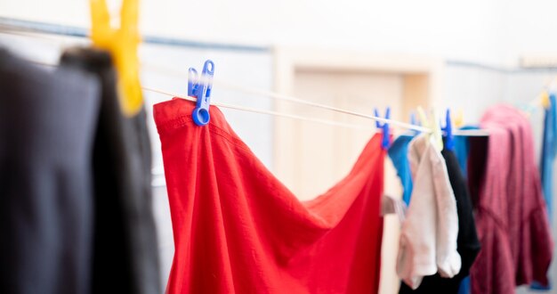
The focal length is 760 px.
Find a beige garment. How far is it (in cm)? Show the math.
Location: (429, 218)
Edges: (415, 288), (429, 136)
Size in pixels = √((429 - 415)² + (288 - 136)²) = 153 px
Real size ≈ 21.6 cm
Depth = focal length · real size / size in pixels = 760 · 21.6 / 153 = 107.3 cm
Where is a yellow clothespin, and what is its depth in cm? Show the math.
Location: (432, 126)
Edges: (420, 106), (442, 149)
Size in pixels = √((442 - 420)² + (149 - 106)²) = 48 px
Real size ≈ 7.0 cm
Depth = focal length · real size / size in pixels = 760 · 7.0 / 48 = 110.8 cm
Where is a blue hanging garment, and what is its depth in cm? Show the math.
Location: (402, 164)
Edges: (399, 136), (407, 204)
Size in pixels = √((407 - 399)² + (204 - 136)²) = 68 px
Real size ≈ 10.7 cm
Depth = focal length · real size / size in pixels = 760 · 10.7 / 68 = 119.6 cm
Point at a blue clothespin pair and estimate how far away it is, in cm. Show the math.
Location: (201, 92)
Edges: (199, 125), (205, 61)
Size in pixels = √((205 - 199)² + (125 - 61)²) = 64 px
Real size ≈ 7.5 cm
Depth = focal length · real size / size in pixels = 760 · 7.5 / 64 = 89.1 cm
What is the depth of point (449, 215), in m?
1.064
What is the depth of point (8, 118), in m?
0.662
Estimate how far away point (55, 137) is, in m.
0.658
